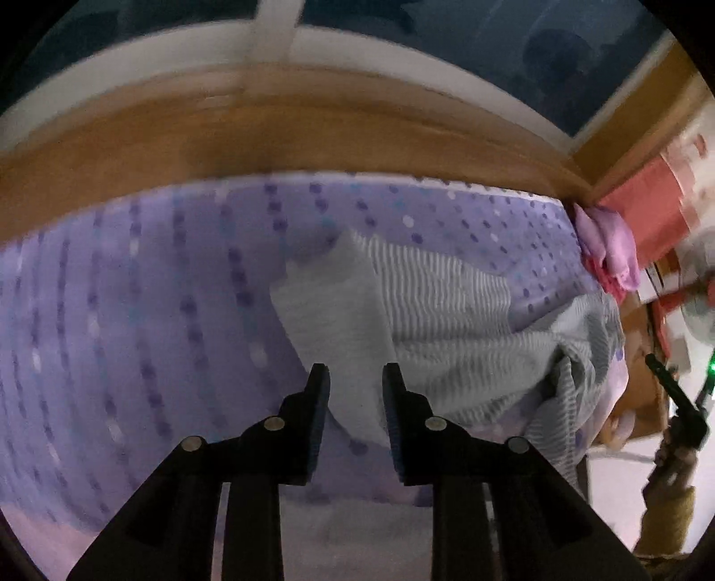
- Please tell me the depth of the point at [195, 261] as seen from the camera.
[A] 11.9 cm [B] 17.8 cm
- [B]
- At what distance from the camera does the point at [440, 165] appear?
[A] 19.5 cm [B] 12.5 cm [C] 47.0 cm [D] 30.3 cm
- [D]
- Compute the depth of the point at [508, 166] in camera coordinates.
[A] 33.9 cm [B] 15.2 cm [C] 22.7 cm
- [A]
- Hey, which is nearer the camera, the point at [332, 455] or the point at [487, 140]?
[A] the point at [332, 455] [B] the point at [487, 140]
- [A]
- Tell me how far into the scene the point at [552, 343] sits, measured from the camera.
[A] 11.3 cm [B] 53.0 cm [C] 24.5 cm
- [C]
